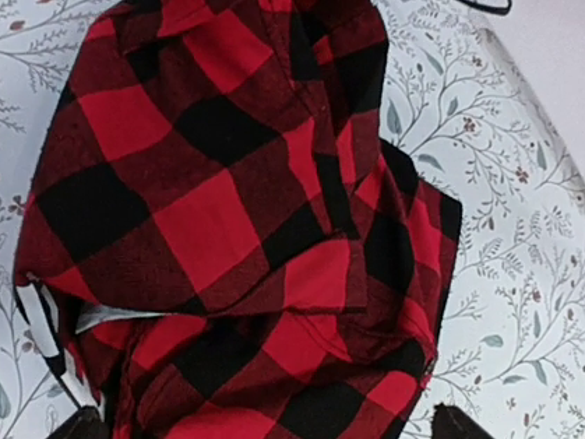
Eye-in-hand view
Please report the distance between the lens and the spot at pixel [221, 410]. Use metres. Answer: 0.22
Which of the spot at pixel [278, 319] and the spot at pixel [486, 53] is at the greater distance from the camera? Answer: spot at pixel [486, 53]
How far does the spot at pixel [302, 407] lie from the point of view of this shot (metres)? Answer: 0.23
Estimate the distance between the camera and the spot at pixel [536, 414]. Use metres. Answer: 0.35
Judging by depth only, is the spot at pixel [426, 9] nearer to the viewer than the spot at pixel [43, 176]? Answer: Nope
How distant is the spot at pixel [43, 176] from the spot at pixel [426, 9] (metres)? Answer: 0.41
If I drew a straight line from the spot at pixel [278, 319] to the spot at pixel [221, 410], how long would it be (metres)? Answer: 0.06
